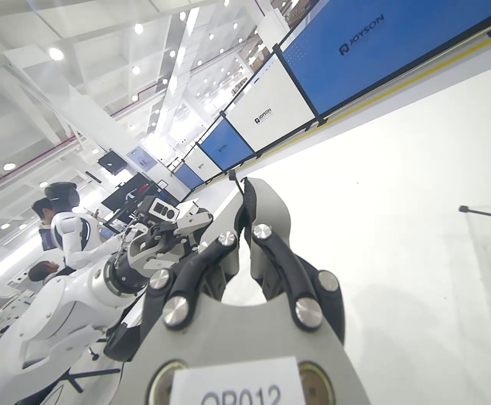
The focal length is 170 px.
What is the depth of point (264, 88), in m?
2.391
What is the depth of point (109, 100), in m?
4.909
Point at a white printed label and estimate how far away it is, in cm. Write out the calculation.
Location: (271, 381)
Edges: (173, 381), (300, 381)
Size in pixels = 300 - 173 = 127 px
Real size ≈ 3.4 cm
Depth = focal length × real size / size in pixels = 170 × 3.4 / 127 = 4.6 cm
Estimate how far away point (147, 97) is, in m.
5.773
